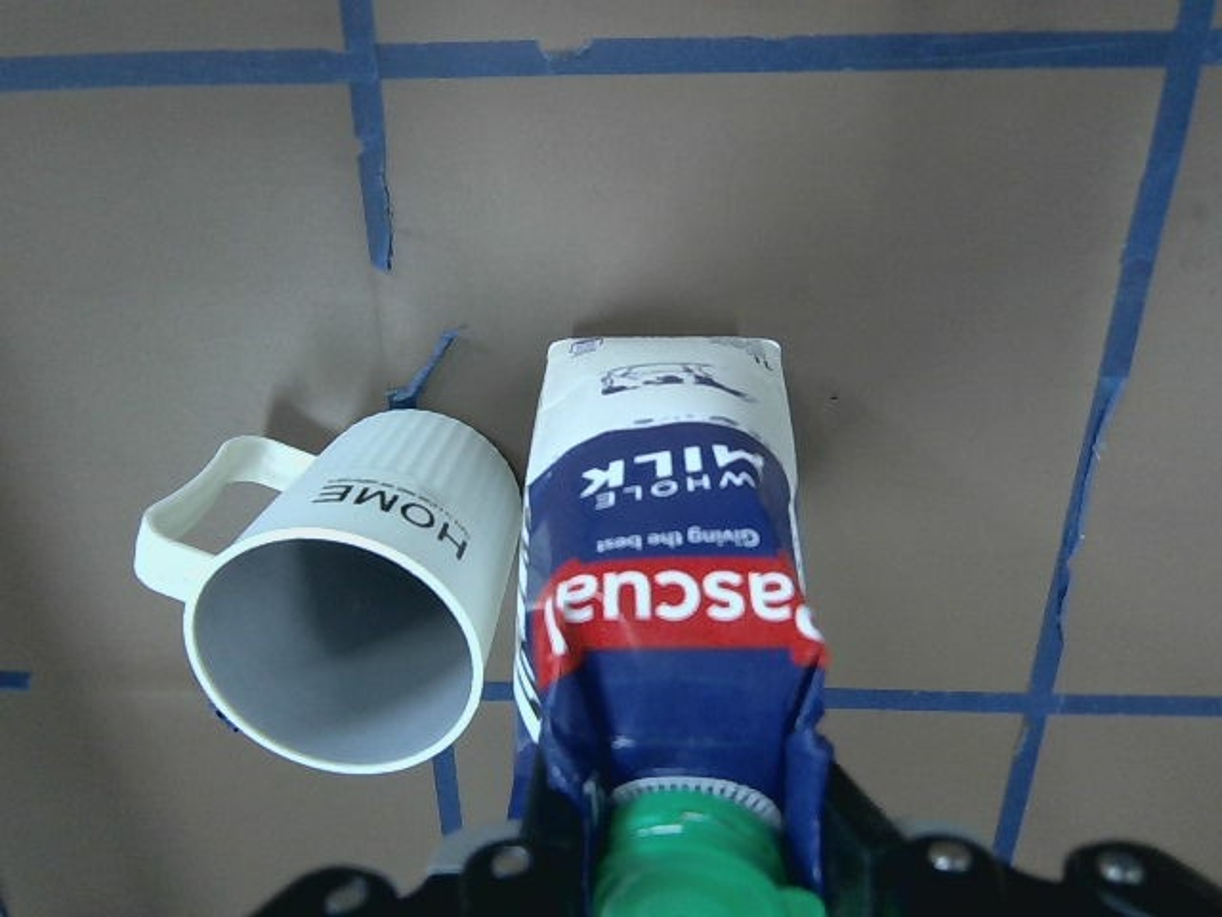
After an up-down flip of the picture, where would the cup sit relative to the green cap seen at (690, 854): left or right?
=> left
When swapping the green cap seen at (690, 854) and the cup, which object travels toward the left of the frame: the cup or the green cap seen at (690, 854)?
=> the green cap
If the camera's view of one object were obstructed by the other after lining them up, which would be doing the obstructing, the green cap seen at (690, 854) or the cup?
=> the green cap
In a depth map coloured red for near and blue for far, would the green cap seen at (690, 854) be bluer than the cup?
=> no
